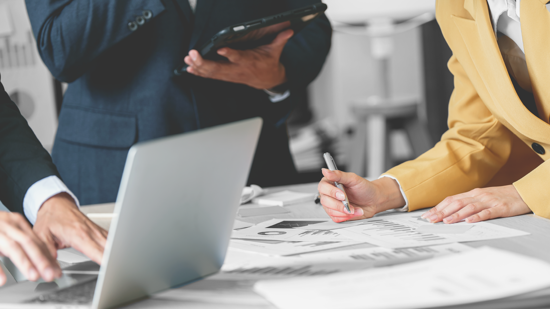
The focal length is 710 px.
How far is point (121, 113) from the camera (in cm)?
143.0
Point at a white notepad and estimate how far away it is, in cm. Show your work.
Position in the image: (284, 198)
Edges: (252, 200), (314, 196)
Span in pixels = sqrt((314 - 252)^2 + (200 - 196)^2) = 62 px
Physical span ≈ 11.5 cm
Distance = focal length * physical span / span in pixels = 710 * 11.5 / 62 = 131.7 cm
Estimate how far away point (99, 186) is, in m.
1.48
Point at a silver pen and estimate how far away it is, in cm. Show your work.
Position in the image: (336, 184)
Edges: (325, 152), (350, 213)
Span in pixels = sqrt((350 - 325)^2 + (213 - 152)^2) = 66 px
Physical span ≈ 10.4 cm
Distance = focal length * physical span / span in pixels = 710 * 10.4 / 66 = 111.9 cm
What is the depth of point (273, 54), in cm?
144.3
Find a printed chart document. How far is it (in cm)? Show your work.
Position in the image: (421, 231)
Edges: (333, 231), (529, 233)
Span in pixels = sqrt((529 - 333)^2 + (233 - 231)^2) = 196 px
Physical span ≈ 27.4 cm
Distance = focal length * physical span / span in pixels = 710 * 27.4 / 196 = 99.3 cm
